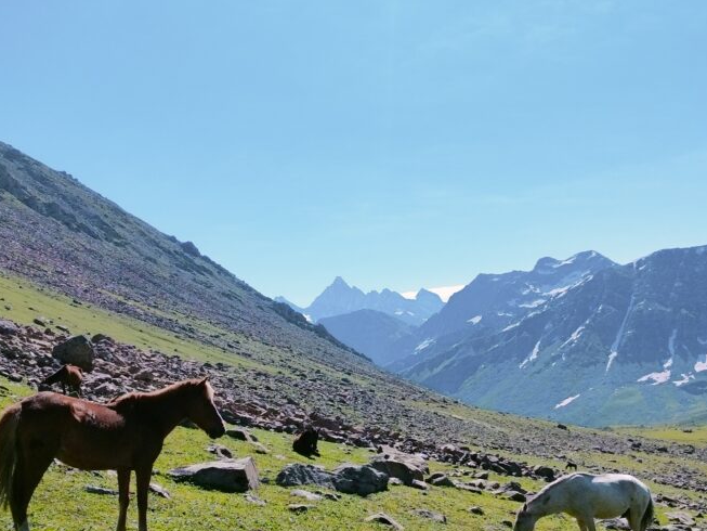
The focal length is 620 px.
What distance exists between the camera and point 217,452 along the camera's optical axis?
84.2 ft

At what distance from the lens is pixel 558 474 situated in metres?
48.5

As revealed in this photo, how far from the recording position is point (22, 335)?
44.0 meters

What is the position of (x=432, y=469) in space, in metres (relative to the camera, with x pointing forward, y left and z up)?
(39.63, -5.25, -13.61)

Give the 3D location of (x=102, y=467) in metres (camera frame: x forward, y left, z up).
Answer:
(13.07, 5.36, -4.36)

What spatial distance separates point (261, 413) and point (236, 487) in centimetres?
2460

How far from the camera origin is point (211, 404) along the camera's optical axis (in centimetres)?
1461

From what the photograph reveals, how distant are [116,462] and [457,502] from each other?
18.4 m

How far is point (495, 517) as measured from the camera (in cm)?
2574

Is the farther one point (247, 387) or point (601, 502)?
point (247, 387)

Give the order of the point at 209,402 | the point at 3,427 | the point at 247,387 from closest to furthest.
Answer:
1. the point at 3,427
2. the point at 209,402
3. the point at 247,387

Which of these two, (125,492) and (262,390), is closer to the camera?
(125,492)

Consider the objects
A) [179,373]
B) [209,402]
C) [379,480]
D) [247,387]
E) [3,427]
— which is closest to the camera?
[3,427]

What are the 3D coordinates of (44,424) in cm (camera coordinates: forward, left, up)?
(1216, 607, -317)

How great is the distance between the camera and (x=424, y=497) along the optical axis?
26516 millimetres

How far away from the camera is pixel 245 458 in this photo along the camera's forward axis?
2205 cm

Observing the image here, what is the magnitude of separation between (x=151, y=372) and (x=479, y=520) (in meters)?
29.5

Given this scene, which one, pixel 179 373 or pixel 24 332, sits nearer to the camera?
pixel 24 332

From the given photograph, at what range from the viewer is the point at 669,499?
50.5 m

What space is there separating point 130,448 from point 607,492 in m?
17.0

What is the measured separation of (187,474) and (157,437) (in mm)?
7721

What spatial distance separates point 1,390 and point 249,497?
1548 centimetres

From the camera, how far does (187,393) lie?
1460 cm
